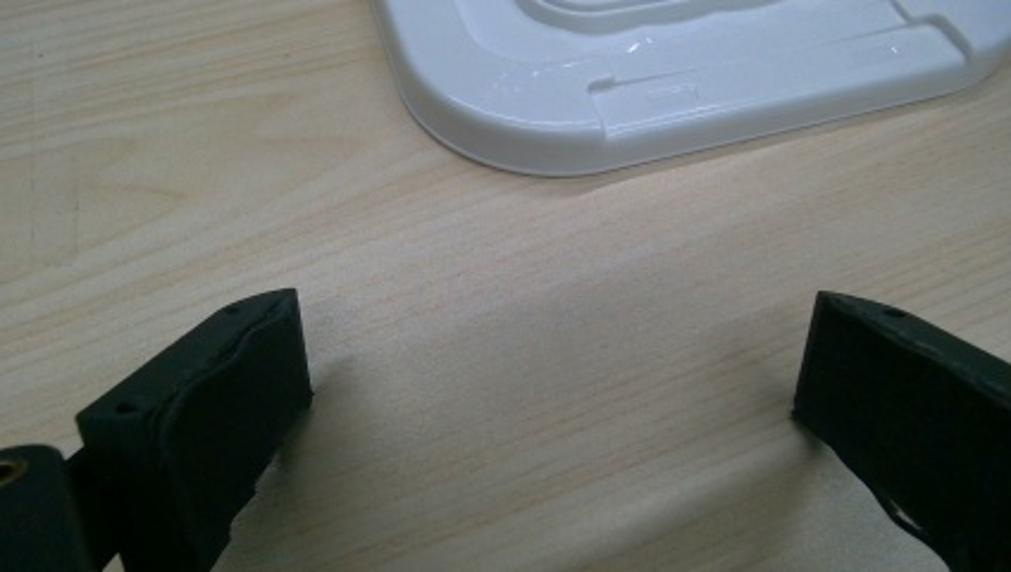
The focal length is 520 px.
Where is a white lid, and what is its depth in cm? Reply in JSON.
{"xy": [556, 86], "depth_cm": 11.7}
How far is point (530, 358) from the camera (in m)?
0.102
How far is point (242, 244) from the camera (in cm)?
11.4
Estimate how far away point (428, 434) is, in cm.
9.6
